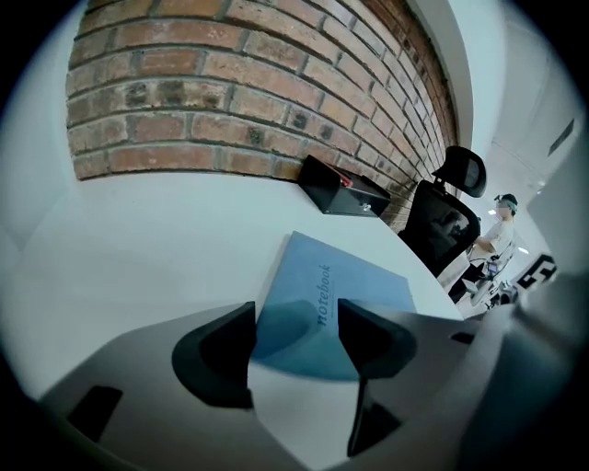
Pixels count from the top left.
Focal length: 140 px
which farther point (199, 142) or point (414, 150)	point (414, 150)
camera-nearest of point (408, 185) and point (340, 172)	point (340, 172)
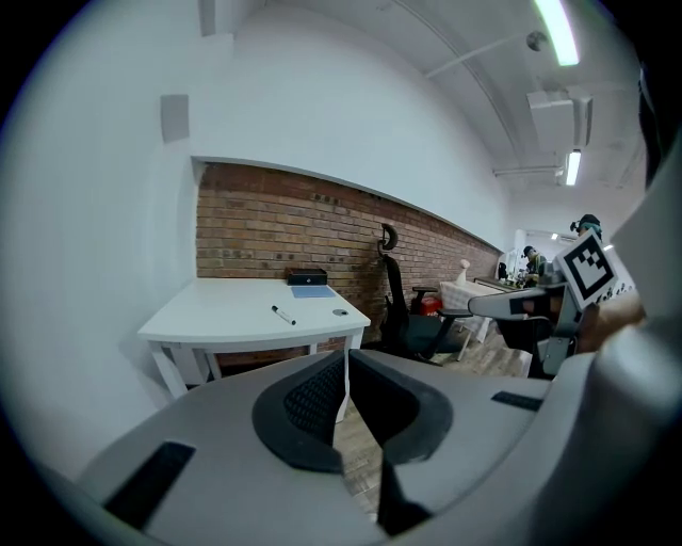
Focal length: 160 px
which farther point (451, 189) or point (268, 208)	point (451, 189)
camera-nearest of point (308, 147) and point (334, 229)	point (308, 147)
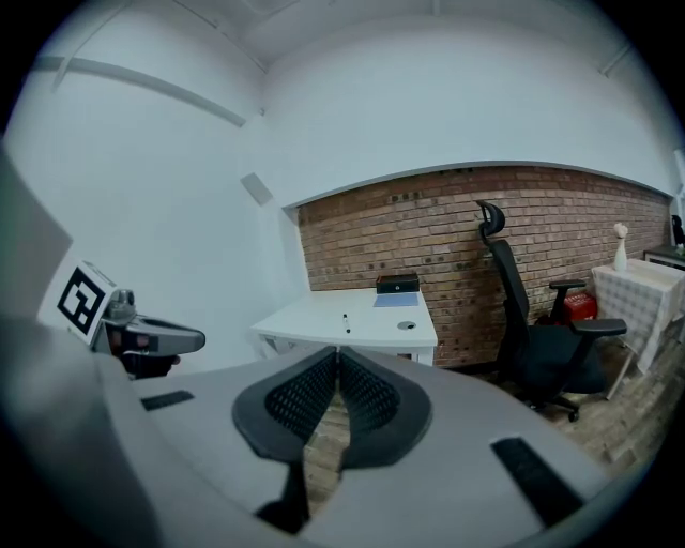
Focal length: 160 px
which farther point (364, 226) or point (390, 345)	point (364, 226)
camera-nearest of point (197, 203) and point (447, 284)	point (197, 203)
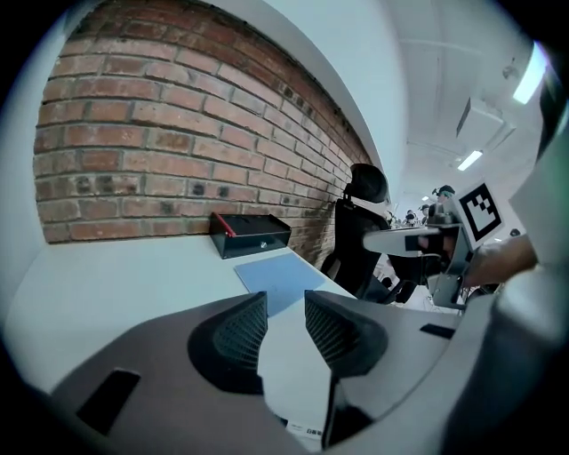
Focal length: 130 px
which farther point (194, 230) or point (409, 207)	point (409, 207)
camera-nearest of point (195, 306) and point (230, 134)	point (195, 306)
